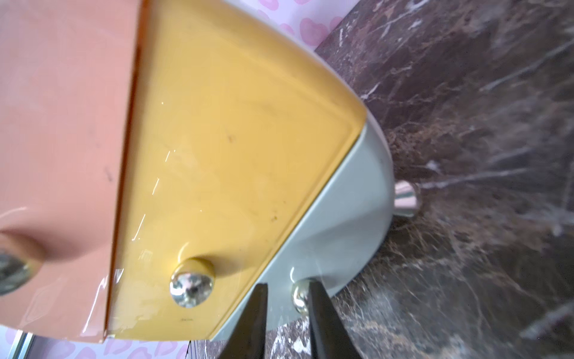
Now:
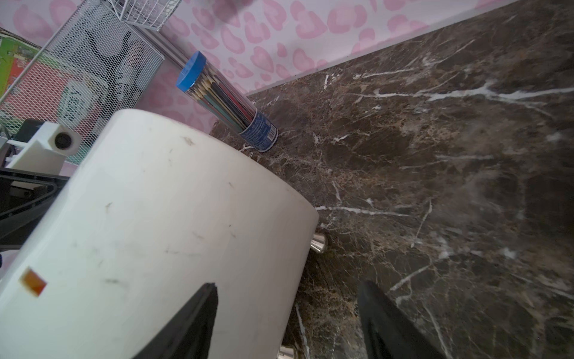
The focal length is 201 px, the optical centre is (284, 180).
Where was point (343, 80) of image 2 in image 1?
[361, 22]
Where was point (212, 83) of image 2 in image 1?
hidden
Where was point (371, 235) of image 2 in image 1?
[448, 223]
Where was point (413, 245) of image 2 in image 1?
[559, 230]
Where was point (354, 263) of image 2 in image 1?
[425, 278]
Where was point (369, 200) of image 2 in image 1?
[431, 164]
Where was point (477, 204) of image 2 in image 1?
out of view
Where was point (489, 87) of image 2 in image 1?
out of view
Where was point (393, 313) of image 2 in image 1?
on the gripper
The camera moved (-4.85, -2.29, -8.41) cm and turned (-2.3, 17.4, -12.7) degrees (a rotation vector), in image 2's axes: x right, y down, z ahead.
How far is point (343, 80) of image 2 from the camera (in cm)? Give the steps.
In image 1: (361, 22)
Lens distortion: small, but non-square pixels can throw off triangulation
Depth by eye ≈ 38.7 cm
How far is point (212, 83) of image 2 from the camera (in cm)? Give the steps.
In image 1: hidden, so can't triangulate
Depth by eye ≈ 34.1 cm
